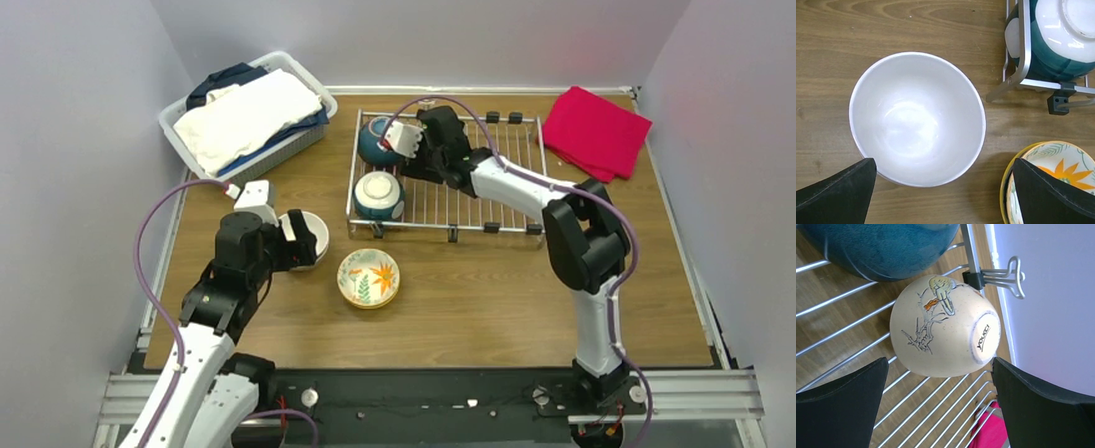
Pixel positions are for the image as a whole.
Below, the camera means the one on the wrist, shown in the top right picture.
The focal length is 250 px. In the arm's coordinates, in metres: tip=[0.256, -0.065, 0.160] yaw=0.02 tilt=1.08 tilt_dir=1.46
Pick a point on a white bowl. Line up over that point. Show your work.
White bowl: pixel (916, 118)
Spot straight below the gripper: (926, 171)
Offset right in the picture: about -0.008 m
Offset up in the picture: about 0.055 m
Picture right, in the arm's axes = (cos(yaw), sin(yaw)) = (cos(0.02), sin(0.02)) = (1.000, 0.020)
Picture up, in the arm's axes = (-sin(yaw), cos(yaw)) = (-0.020, 1.000)
Move = offset right * picture right + offset up * picture up = -0.008 * (1.000, 0.020) + 0.055 * (-0.020, 1.000) = (-0.009, 0.055) m
Goal = tip + move = (0.256, -0.065) + (-0.009, 0.055) = (0.247, -0.010) m
Distance to move = sqrt((-0.009)^2 + 0.055^2) = 0.056 m
Lined up already (within 0.02 m)? 0.056 >= 0.02, so no
